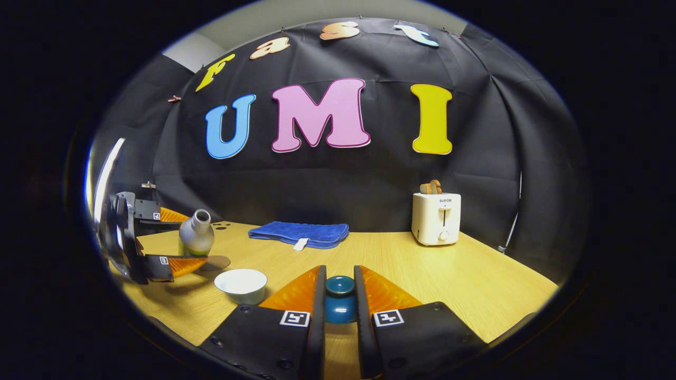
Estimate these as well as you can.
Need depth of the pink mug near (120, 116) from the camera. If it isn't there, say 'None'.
None
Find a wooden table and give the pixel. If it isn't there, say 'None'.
(448, 279)
